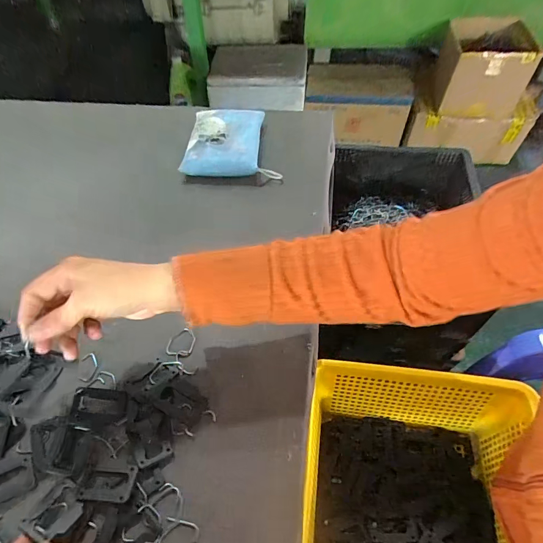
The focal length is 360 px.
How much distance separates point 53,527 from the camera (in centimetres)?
26.3

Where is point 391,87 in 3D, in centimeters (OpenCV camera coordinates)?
(50.7, -77.6, 175.1)

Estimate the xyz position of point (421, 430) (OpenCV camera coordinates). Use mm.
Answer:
(187, 204, 453)

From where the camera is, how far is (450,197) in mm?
754

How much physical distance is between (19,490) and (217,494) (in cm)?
18.2

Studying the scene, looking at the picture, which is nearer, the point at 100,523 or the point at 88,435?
the point at 100,523

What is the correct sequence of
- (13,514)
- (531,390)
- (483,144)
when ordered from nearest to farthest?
1. (13,514)
2. (531,390)
3. (483,144)

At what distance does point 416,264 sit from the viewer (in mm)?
292

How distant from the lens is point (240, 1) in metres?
1.884

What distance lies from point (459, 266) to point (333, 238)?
102 millimetres

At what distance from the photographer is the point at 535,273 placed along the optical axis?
238mm

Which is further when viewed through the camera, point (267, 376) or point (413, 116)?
point (413, 116)

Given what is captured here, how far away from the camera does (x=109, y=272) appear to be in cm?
29.2

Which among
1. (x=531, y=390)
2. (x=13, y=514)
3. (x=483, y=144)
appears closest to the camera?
(x=13, y=514)

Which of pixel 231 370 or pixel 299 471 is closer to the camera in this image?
pixel 299 471

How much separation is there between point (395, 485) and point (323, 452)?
88mm

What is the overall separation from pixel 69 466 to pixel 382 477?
345 mm

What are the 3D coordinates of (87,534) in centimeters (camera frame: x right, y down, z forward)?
(-15.6, 22.3, 27.0)

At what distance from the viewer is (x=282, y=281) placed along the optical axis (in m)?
0.315

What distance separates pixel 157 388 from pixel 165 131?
0.546 m

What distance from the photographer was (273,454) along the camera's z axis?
1.047 feet

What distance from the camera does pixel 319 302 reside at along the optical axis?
32.7 centimetres

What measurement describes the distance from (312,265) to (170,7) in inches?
75.58
